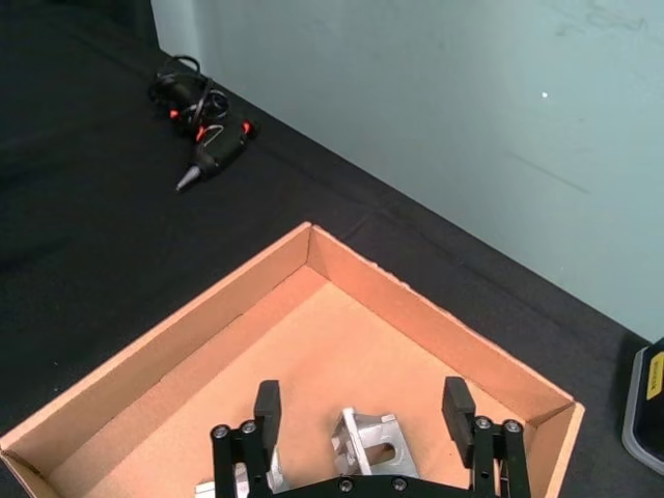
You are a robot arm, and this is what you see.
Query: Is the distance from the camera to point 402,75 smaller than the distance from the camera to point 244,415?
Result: no
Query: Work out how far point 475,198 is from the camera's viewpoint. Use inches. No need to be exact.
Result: 26
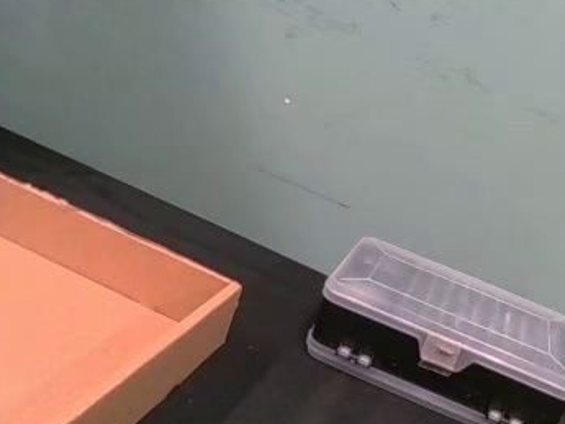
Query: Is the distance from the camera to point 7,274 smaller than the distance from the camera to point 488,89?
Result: yes
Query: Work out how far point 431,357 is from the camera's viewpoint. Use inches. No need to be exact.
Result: 14
